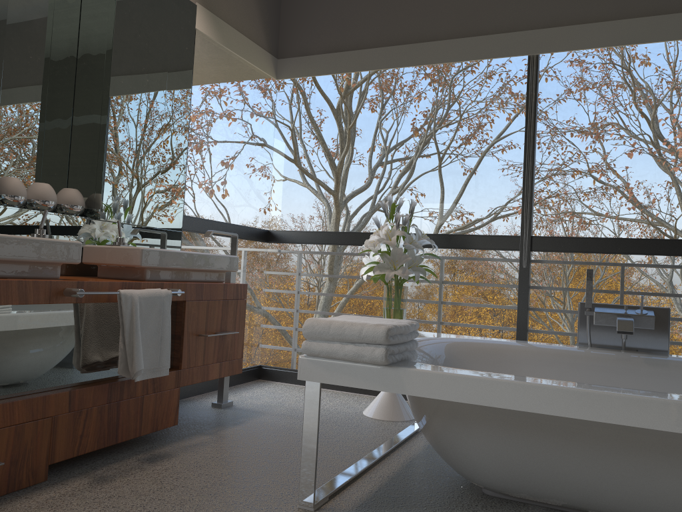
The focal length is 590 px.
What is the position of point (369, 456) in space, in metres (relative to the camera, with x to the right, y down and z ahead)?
(0.12, 0.88, 2.52)

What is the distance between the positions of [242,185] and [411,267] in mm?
3454

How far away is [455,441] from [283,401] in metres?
1.72

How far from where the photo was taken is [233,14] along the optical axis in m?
3.81

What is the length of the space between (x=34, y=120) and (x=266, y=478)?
6.35 ft

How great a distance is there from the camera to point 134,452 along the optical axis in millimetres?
2458

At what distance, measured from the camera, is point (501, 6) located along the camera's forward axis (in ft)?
12.1

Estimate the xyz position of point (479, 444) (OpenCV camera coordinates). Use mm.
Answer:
(472, 660, 2008)

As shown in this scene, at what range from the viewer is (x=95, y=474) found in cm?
218

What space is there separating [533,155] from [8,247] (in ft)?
9.27

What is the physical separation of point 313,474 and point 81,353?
39.9 inches

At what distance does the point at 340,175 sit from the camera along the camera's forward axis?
1710 cm

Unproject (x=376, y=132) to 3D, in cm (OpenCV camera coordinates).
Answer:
(112, -368, 1849)

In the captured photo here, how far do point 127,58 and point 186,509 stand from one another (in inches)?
84.9

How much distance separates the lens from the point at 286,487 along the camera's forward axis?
216cm

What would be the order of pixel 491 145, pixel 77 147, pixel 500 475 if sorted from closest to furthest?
pixel 500 475
pixel 77 147
pixel 491 145

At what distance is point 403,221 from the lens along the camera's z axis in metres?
3.38

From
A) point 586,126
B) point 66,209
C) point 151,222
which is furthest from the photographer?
point 586,126

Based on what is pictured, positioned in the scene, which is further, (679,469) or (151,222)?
(151,222)

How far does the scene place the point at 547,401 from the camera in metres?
1.67

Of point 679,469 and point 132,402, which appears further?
point 132,402

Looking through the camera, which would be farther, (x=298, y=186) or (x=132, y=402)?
(x=298, y=186)

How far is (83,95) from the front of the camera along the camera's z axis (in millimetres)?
2930
